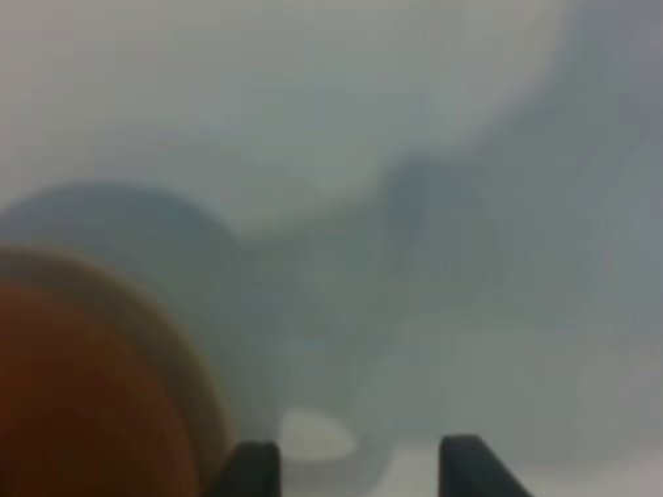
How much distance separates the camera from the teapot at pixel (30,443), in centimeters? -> 12.4
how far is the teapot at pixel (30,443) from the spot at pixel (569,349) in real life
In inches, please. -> 4.5
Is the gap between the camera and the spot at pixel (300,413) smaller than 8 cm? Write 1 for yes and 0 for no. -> 0
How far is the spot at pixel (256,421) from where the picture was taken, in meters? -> 0.175
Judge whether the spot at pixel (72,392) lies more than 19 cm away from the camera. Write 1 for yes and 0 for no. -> 0
